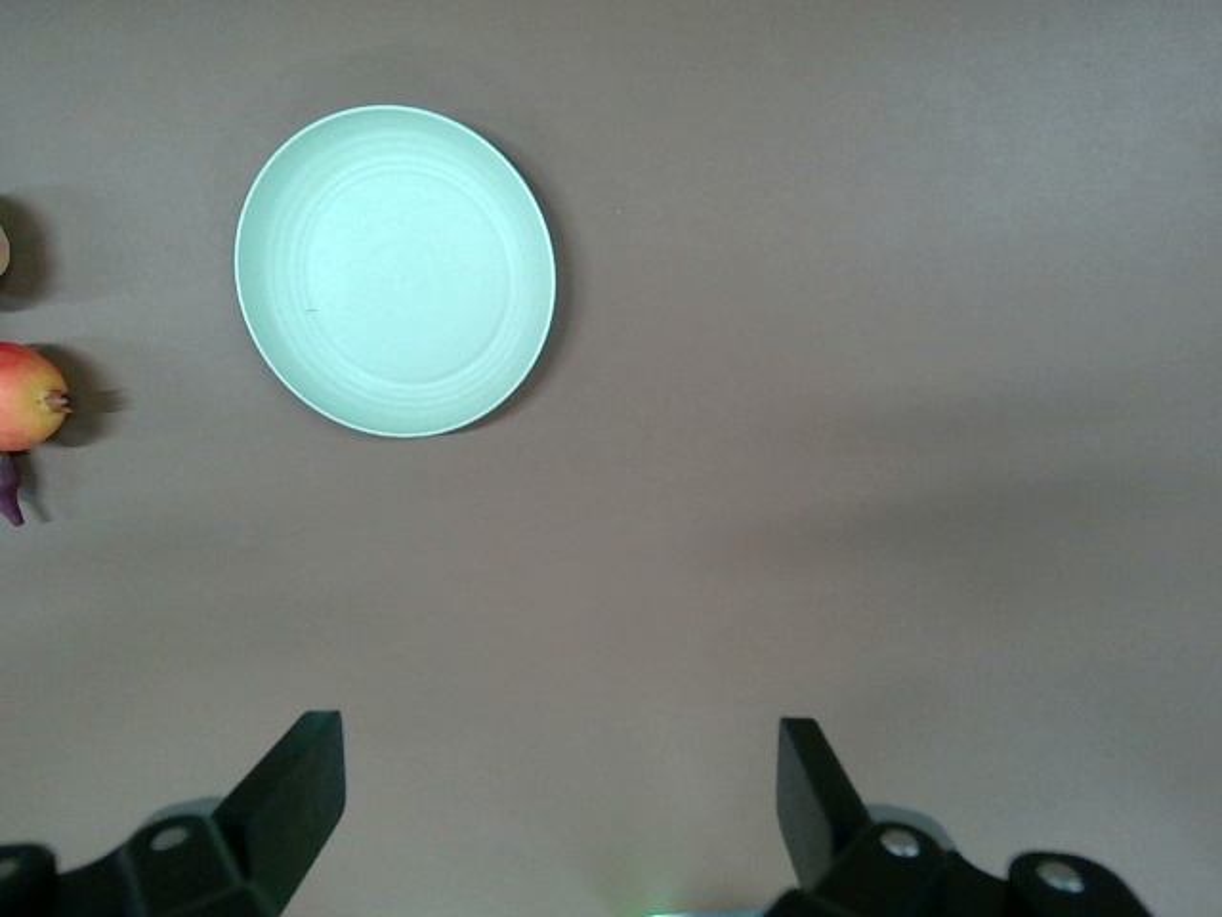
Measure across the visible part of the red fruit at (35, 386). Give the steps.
True size ~ 6.9 cm
Opposite edges: (35, 350), (35, 446)
Size in the image = 446 - 350 = 96 px
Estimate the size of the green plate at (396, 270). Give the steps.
True size ~ 22.7 cm
Opposite edges: (275, 151), (514, 390)
Size in the image = sqrt((514 - 275)**2 + (390 - 151)**2) = 338 px
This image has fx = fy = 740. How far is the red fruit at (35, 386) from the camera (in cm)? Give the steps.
Depth = focal length * true size / size in the image = 740 * 6.9 / 96 = 53.2 cm
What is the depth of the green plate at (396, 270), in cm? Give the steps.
Depth = focal length * true size / size in the image = 740 * 22.7 / 338 = 49.7 cm
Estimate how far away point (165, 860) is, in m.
0.100
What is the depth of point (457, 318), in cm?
54.1
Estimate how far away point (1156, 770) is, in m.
0.623
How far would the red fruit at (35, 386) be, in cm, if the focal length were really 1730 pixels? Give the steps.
Depth = focal length * true size / size in the image = 1730 * 6.9 / 96 = 124.3 cm
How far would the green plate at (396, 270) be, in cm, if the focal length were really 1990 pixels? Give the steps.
Depth = focal length * true size / size in the image = 1990 * 22.7 / 338 = 133.6 cm
